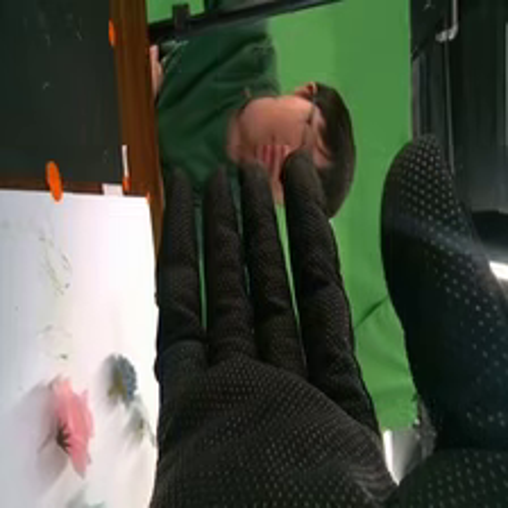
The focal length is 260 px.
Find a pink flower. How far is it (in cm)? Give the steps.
Pixel: (75, 425)
Opposite edges: (58, 428), (92, 425)
Span in the image = √((92 − 58)² + (428 − 425)²) = 34 px
Physical span ≈ 2.7 cm
Distance = focal length × physical span / span in the image = 260 × 2.7 / 34 = 20.6 cm
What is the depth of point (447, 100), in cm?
229.7
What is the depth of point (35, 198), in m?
0.21
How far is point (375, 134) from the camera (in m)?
1.37
